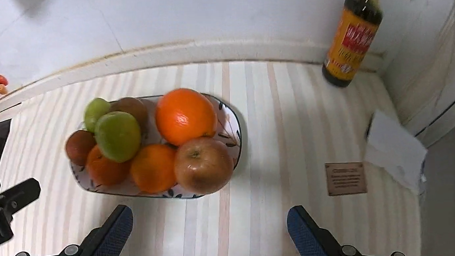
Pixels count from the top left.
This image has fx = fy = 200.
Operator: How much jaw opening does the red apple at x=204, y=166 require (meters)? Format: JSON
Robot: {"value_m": 0.061}
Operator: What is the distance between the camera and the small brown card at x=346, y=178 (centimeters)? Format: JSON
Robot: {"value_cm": 24.8}
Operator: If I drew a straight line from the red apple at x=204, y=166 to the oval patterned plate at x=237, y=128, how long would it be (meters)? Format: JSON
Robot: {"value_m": 0.095}
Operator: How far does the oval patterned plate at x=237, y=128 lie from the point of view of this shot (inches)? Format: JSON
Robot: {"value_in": 10.4}
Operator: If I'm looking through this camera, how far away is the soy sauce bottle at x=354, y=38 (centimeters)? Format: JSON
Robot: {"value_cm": 20.9}
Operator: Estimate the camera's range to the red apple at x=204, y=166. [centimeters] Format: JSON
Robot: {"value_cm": 19.2}
